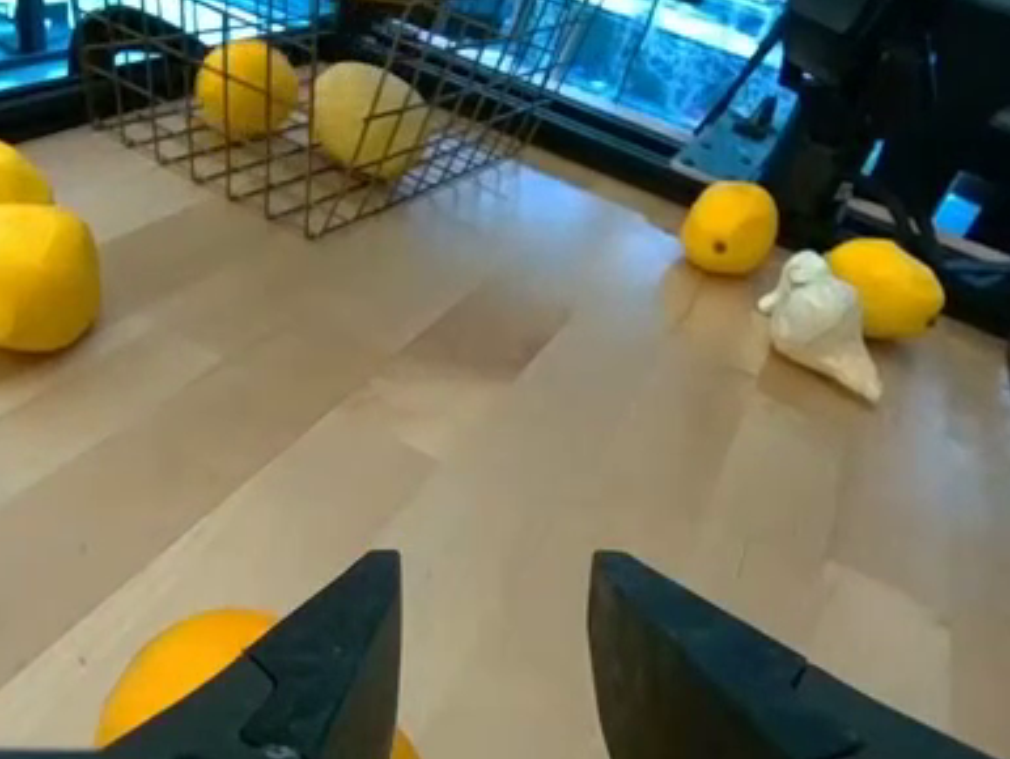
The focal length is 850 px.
(1) If the items were listed from top to bottom as they appear in the image, would the fruit at pixel (x=726, y=234) come before the lemon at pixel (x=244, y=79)?
Solution: no
(2) Where should a robot be, left or right of the lemon, to pull it away from the side edge of the picture it's nearest?
Solution: right
(3) Seen by the camera, which item is not farther left, the lemon or the fruit at pixel (x=726, y=234)?
Solution: the fruit
(4) Would rotating the camera to the right push the fruit at pixel (x=726, y=234) further from the centre of view?
Solution: no
